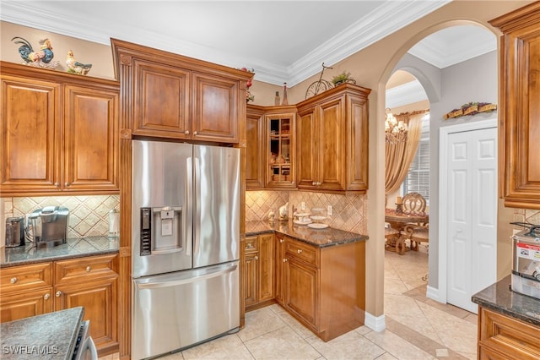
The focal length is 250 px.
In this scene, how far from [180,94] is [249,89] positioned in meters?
1.58

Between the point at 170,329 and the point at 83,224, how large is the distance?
1432 mm

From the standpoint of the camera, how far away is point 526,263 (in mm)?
1430

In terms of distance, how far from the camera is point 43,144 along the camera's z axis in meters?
2.24

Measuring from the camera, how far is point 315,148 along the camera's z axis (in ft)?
10.0

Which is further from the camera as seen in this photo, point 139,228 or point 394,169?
point 394,169

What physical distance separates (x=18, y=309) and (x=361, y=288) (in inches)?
121

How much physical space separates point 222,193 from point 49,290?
1.59 m

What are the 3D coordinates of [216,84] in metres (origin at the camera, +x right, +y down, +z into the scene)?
(-0.55, -0.99, 2.59)

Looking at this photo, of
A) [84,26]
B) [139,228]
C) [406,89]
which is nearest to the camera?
[139,228]

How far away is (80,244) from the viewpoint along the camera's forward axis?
7.88ft

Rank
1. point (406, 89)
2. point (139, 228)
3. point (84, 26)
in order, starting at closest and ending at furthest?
point (139, 228), point (84, 26), point (406, 89)

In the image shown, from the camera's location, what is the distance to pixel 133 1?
242 centimetres

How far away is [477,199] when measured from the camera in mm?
2988

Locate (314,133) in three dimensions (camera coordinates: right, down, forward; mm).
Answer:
(540, -571, 3066)

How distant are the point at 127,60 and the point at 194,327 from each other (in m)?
2.51

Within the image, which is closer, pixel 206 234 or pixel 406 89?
pixel 206 234

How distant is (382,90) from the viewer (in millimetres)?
2719

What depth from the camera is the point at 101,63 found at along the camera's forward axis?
280 cm

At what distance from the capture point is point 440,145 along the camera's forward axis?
328 centimetres

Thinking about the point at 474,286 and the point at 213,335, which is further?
the point at 474,286

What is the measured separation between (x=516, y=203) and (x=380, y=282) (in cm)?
156

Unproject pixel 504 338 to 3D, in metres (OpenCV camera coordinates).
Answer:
(1.26, 0.85, 1.35)
